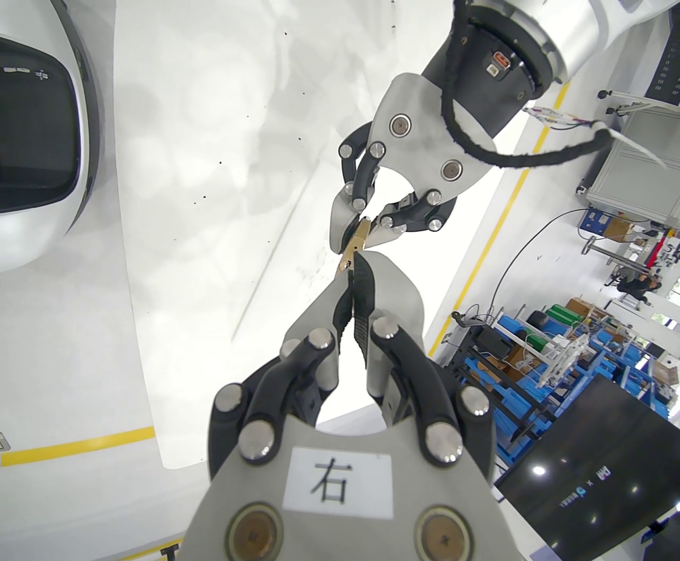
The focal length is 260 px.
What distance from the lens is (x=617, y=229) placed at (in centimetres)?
288.8

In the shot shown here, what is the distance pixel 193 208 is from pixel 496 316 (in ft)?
11.363

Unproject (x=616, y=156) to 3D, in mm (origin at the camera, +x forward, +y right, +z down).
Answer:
(2281, 2628, -1100)

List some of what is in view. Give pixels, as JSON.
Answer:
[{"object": "small brass padlock", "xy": [358, 242]}]

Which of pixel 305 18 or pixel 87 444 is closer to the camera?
pixel 305 18

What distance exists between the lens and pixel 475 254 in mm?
2080

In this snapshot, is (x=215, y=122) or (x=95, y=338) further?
(x=95, y=338)

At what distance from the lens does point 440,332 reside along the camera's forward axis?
2445 millimetres

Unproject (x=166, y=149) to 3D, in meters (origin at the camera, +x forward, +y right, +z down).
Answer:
(0.235, -0.176, -0.118)

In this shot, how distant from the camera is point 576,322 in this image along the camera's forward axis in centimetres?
404.0

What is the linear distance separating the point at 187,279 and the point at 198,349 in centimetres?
12.1

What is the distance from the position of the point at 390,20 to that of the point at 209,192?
27.8 centimetres

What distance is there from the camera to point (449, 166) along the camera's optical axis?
15.1 cm

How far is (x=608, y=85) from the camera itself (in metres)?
1.899

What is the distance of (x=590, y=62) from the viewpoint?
1650 millimetres

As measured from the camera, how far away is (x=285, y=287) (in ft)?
1.239

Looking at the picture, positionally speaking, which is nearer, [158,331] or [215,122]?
[215,122]

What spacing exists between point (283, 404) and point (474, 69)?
0.564 ft
